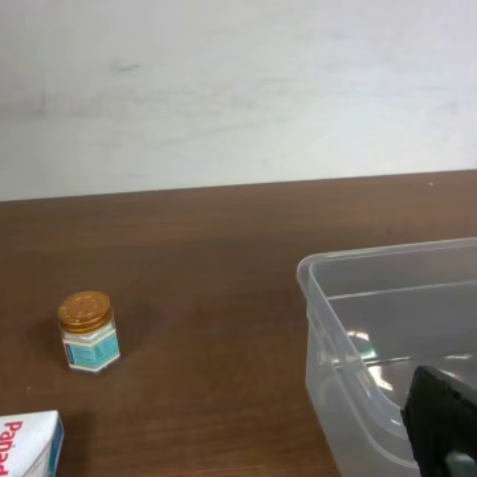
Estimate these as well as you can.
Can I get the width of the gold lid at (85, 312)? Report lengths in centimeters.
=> about 3.8 cm
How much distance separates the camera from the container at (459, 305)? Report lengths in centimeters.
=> about 30.2 cm
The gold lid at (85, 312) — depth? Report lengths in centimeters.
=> about 30.9 cm
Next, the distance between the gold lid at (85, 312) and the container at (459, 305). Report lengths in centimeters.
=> about 26.5 cm
